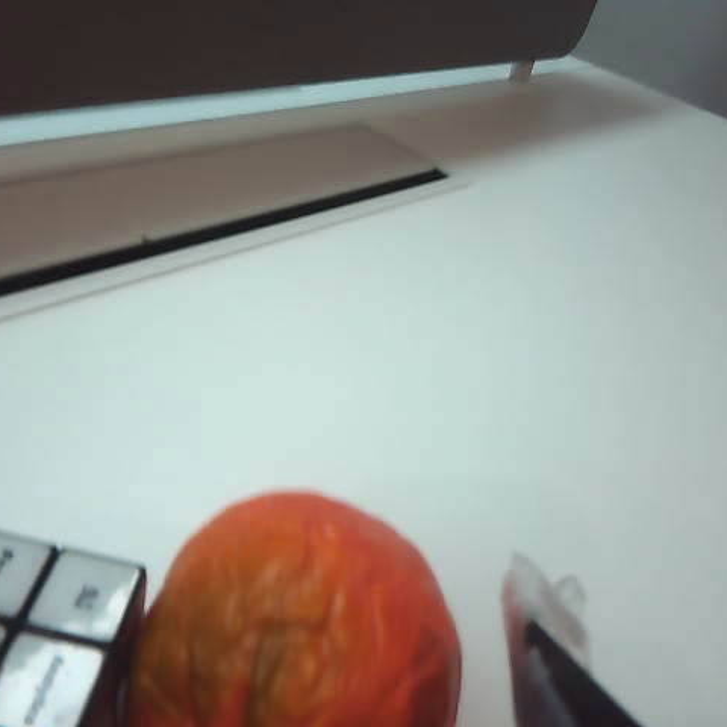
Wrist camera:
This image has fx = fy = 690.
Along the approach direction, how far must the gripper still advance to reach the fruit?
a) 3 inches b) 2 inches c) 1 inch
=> c)
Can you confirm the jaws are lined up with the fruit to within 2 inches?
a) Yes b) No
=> a)
